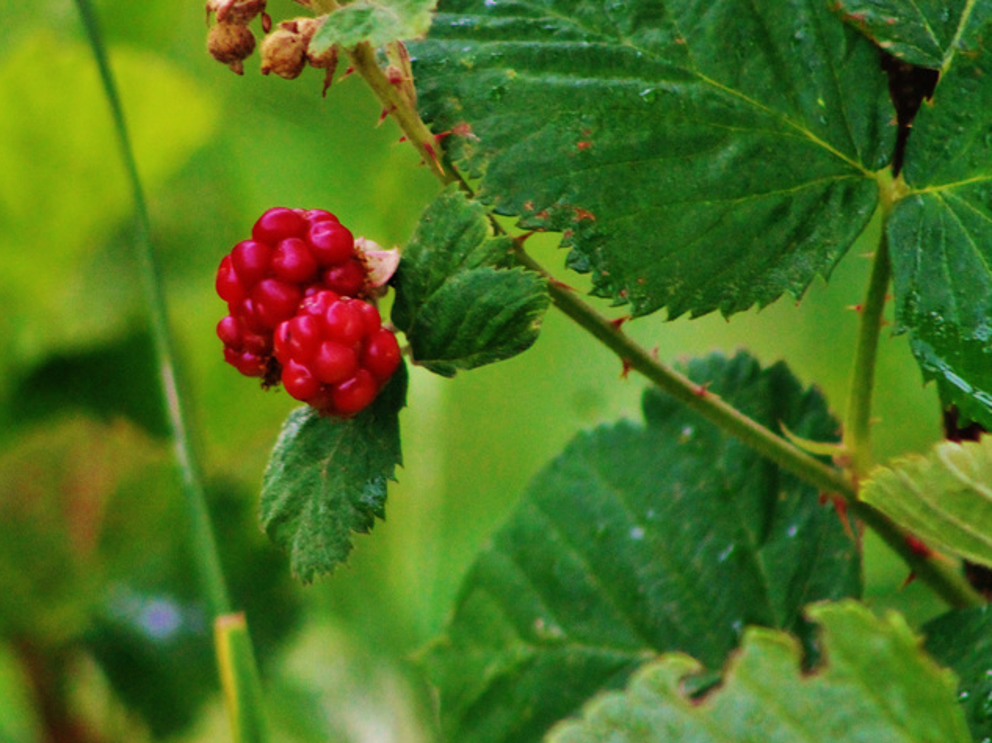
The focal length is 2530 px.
the green stem at 865,362 depth value (cm): 24.4
the serrated green leaf at 651,91 distance from the red raspberry at 286,290 (cm): 4.0
the red raspberry at 286,290 depth estimate (cm): 22.8
